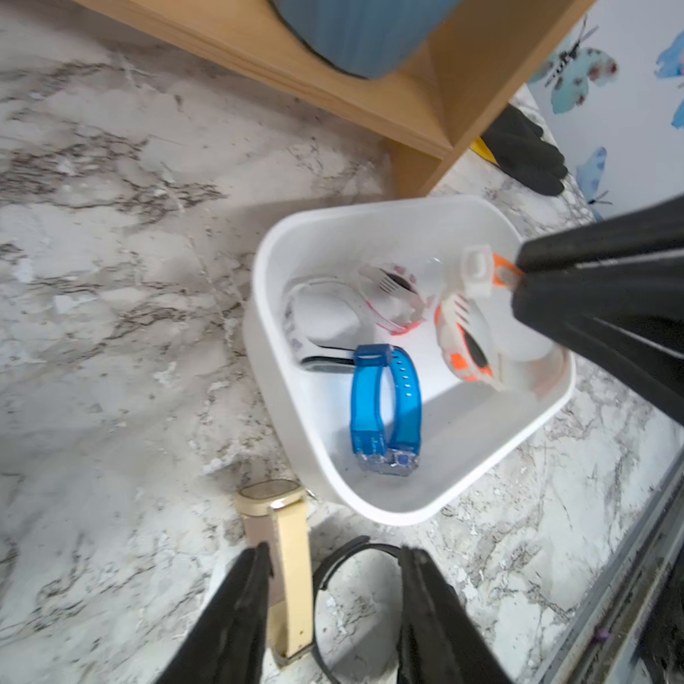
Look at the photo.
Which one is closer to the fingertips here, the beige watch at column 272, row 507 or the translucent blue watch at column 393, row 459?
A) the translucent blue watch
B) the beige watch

B

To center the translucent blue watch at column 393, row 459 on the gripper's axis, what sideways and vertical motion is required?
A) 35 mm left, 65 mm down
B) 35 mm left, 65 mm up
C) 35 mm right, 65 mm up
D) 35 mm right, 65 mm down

D

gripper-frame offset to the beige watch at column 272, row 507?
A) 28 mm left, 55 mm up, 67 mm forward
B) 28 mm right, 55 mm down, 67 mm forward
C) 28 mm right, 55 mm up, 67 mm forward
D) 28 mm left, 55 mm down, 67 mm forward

D

